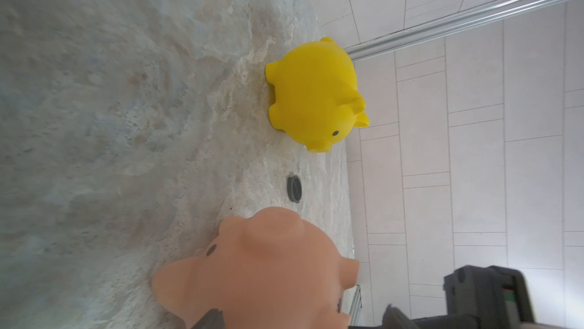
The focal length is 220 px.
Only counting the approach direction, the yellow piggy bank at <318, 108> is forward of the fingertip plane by 189 mm.
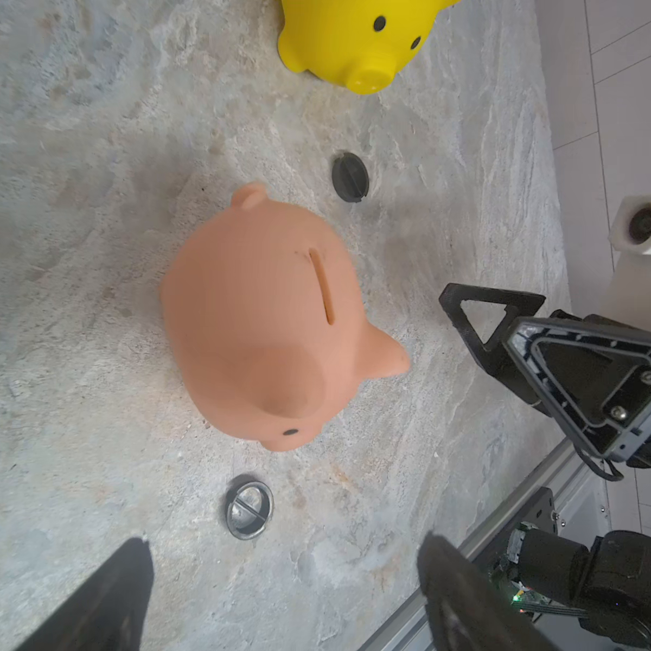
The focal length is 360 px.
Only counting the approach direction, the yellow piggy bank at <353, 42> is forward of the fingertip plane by 223 mm.
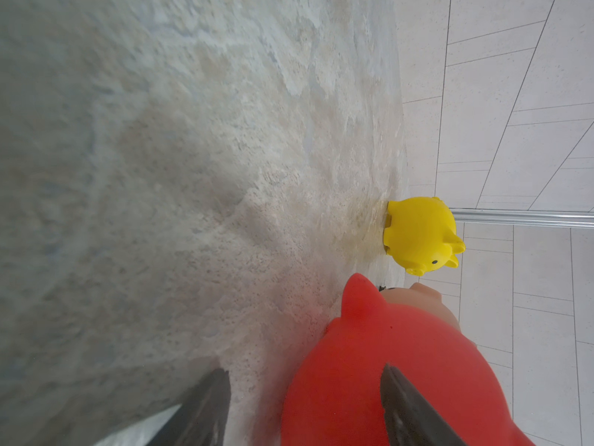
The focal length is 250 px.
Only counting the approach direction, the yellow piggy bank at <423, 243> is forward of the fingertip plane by 253 mm.
